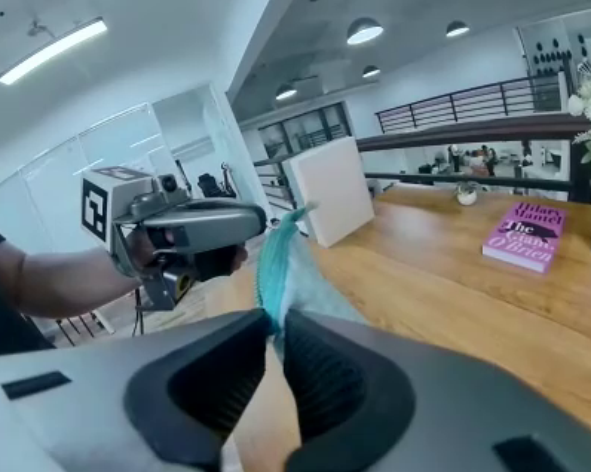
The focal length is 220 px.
Depth estimate for the spot at column 481, row 244, please. No need to be exact. Roughly 50 cm.
Depth to the spot at column 461, row 128, please. No need to be exact. Roughly 72 cm.
Quick one: depth of the spot at column 143, row 193? No need to be exact. Roughly 20 cm.
Compare the depth of the spot at column 435, row 42 and the spot at column 221, row 92; which is closer to the camera? The spot at column 221, row 92.
How long would a straight line from the spot at column 435, row 42 to the spot at column 86, row 94 be? No need to be exact. Roughly 683 cm.
Distance, the spot at column 481, row 244 to the spot at column 221, row 92? No need to be exact. Roughly 331 cm.
Let me know the depth of the spot at column 423, row 235. No need to be exact. Roughly 64 cm.
